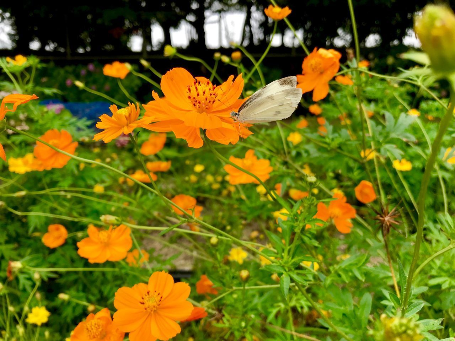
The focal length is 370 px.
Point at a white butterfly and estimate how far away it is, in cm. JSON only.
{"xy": [271, 102], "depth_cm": 18.7}
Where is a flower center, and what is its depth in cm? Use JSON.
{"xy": [202, 95], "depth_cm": 17.8}
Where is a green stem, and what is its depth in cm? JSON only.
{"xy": [242, 170], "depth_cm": 14.9}
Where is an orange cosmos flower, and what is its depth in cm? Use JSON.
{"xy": [197, 108], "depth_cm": 17.5}
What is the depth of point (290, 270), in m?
0.168
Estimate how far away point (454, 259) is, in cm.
20.0
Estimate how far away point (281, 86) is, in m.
0.184
